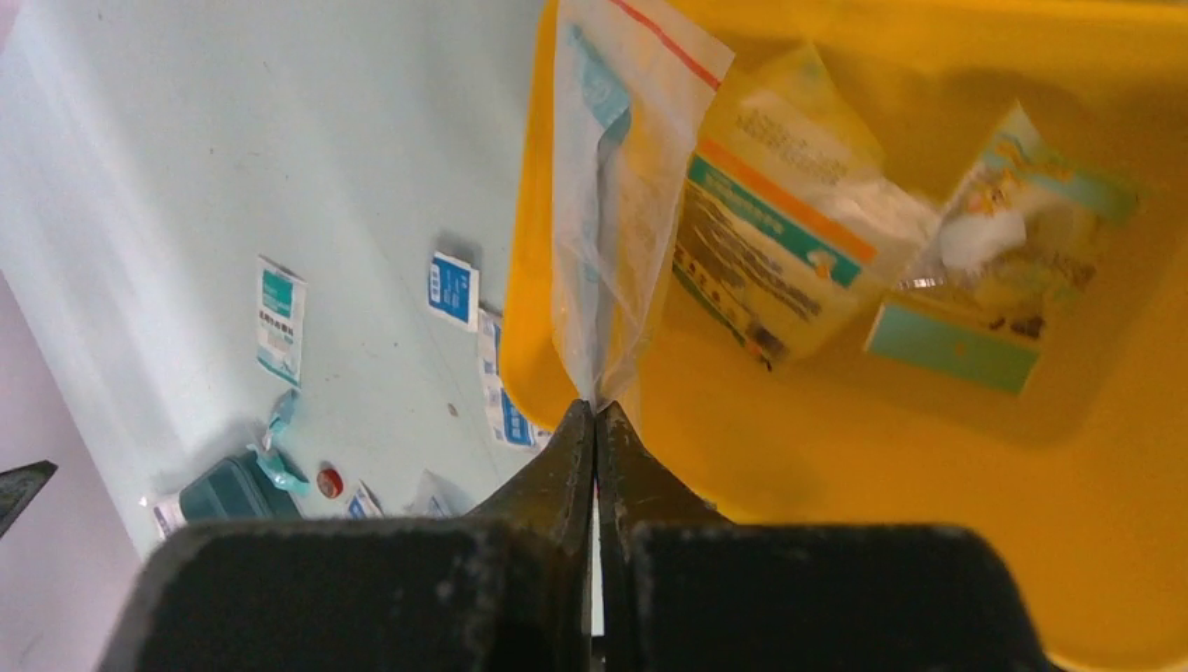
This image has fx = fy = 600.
Judging by the image, how wide do you think the packet seen at (1003, 272) is? In centimeters, please. Number only.
8.3
Estimate the distance from the camera to the packet seen at (1003, 272). In centimeters, please. Number only.
21.6
